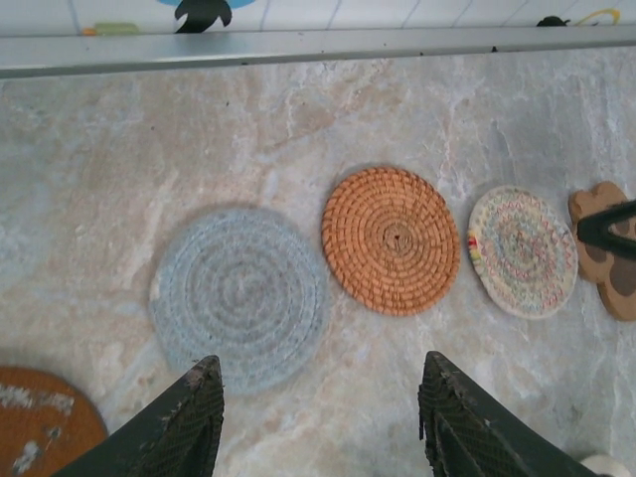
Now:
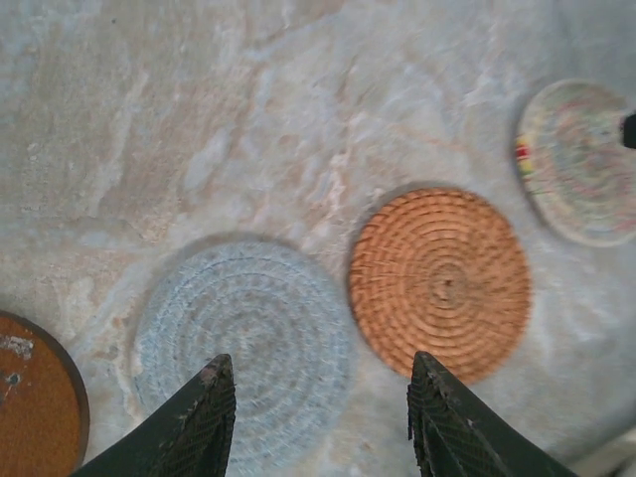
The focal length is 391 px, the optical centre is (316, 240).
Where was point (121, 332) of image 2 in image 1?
[145, 389]
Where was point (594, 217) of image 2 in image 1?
[527, 295]
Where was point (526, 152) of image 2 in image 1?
[474, 242]
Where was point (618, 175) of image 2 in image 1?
[543, 261]
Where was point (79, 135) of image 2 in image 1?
[118, 220]
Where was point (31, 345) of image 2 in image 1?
[72, 402]
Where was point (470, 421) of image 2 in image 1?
on the gripper
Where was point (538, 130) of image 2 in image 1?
[482, 225]
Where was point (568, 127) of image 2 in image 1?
[505, 223]
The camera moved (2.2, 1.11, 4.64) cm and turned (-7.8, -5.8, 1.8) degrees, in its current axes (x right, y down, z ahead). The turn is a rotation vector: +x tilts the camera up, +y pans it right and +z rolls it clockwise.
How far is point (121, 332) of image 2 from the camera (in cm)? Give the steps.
Match in image 1: (145, 389)
Lens distortion: small
Without the rotation = (145, 389) rotated by (7.8, 5.8, -1.8) degrees = (200, 331)
Parallax in x = 200 - 121 = 79 px
Pixels from centre = 200 - 316 = -116 px
Depth = (focal length * move right - pixels from centre * move ahead) / parallax = (391 * 2.2 - (-116) * 4.64) / 79 = (860.2 - (-538.24)) / 79 = 1398.44 / 79 = 17.7 cm
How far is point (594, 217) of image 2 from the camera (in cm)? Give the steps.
Match in image 1: (527, 295)
Lens distortion: small
Without the rotation = (527, 295) rotated by (7.8, 5.8, -1.8) degrees = (580, 236)
Parallax in y = 236 - 217 = 19 px
Pixels from centre = 236 - 240 = -4 px
Depth = (focal length * move down - pixels from centre * move ahead) / parallax = (391 * 1.11 - (-4) * 4.64) / 19 = (434.01 - (-18.56)) / 19 = 452.57 / 19 = 23.8 cm
